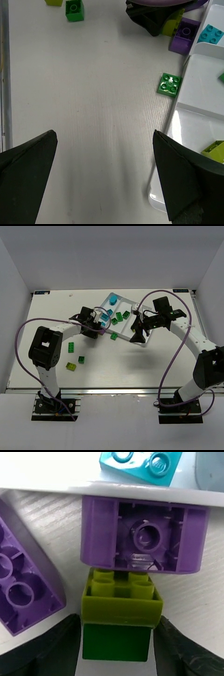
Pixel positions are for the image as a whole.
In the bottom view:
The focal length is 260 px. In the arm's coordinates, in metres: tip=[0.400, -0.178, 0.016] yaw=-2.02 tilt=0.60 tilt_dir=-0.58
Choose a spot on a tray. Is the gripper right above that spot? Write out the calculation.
Tray: pixel (116, 493)
Going straight down, the gripper lands at: (116, 620)
Gap right in the picture ≈ 0.000 m
Gap up in the picture ≈ 0.065 m
Picture right, in the arm's axes = (cos(yaw), sin(yaw)) = (cos(-2.02), sin(-2.02)) = (-0.434, -0.901)
Picture up, in the arm's axes = (-sin(yaw), cos(yaw)) = (0.901, -0.434)
Move = gap right × picture right + gap up × picture up = 0.000 × (-0.434, -0.901) + 0.065 × (0.901, -0.434) = (0.059, -0.028) m
Goal = tip + move = (0.400, -0.178) + (0.059, -0.028) = (0.459, -0.206) m
Distance to move = √(0.059² + (-0.028)²) = 0.065 m
Lined up (within 0.02 m)? 0.065 ≥ 0.02, so no
